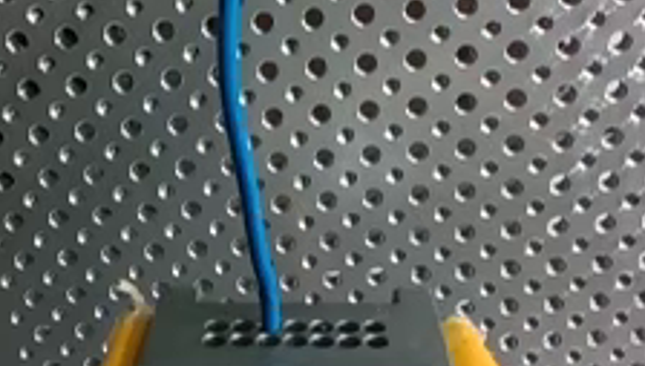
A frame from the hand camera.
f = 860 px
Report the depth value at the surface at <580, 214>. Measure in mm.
roughly 386 millimeters
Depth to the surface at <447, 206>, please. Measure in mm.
roughly 384 millimeters
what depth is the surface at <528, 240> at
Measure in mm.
roughly 391 millimeters
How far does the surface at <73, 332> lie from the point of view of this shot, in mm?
roughly 410 millimeters
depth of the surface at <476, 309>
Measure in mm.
roughly 406 millimeters
